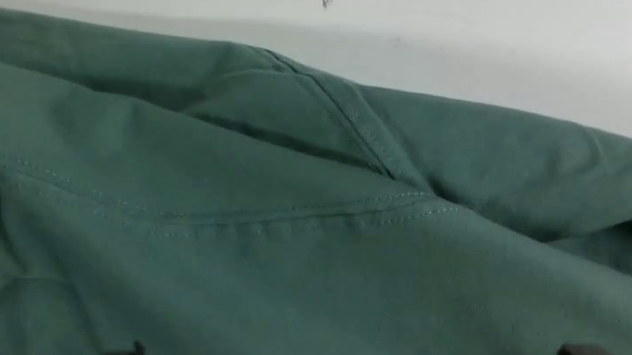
(1) Please identify which of point column 487, row 297 and point column 159, row 72 is nearest the camera.
Solution: point column 487, row 297
(2) Let me know the depth of point column 142, row 134.
Solution: 264mm
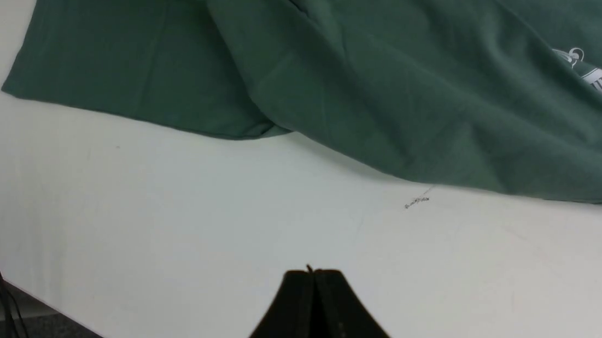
(3) Please identify which of point column 344, row 214 and point column 281, row 333 is nearest the camera.
Solution: point column 281, row 333
(4) Let me know the depth of point column 559, row 14.
Solution: 327mm
